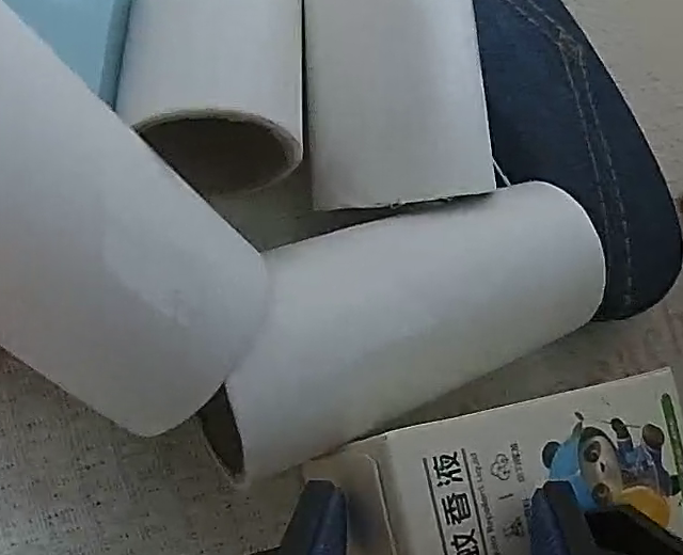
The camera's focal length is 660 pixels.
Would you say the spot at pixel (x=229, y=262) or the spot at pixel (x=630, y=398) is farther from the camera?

That would be the spot at pixel (x=630, y=398).

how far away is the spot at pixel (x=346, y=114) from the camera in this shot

Looks like 15 cm.

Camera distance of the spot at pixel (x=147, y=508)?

Close to 14 cm.

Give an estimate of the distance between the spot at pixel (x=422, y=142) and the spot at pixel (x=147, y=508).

Best guess: 10 cm.

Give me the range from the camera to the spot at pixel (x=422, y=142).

Depth: 15 cm.

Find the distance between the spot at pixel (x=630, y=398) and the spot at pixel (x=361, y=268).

It comes to 7 cm.

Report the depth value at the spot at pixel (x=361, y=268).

Around 14 cm.

